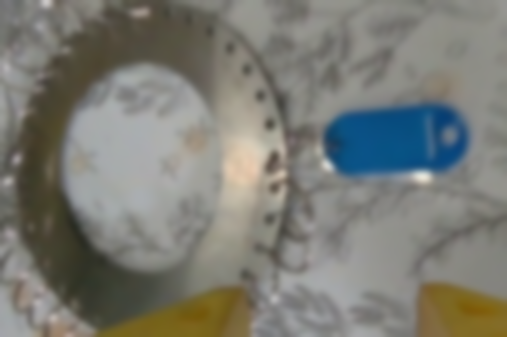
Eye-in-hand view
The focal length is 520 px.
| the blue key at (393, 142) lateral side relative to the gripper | right |
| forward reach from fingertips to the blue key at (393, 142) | 3 in |
